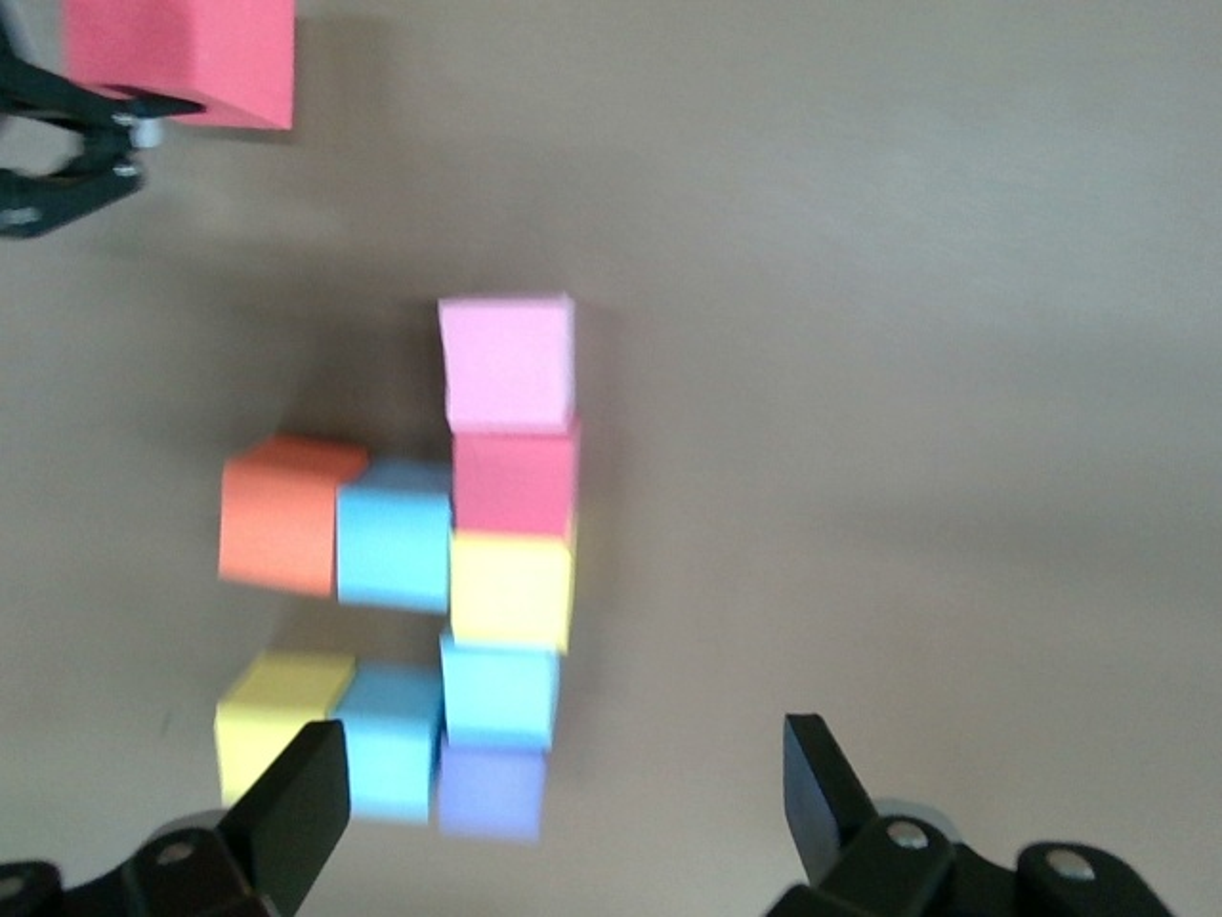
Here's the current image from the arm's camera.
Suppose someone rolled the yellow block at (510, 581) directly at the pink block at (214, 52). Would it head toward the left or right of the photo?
left
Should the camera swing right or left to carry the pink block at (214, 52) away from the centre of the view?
right
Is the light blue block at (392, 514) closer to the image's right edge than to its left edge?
no
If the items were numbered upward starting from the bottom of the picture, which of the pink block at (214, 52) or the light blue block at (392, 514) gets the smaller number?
the light blue block
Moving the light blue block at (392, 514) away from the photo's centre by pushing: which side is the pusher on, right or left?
right
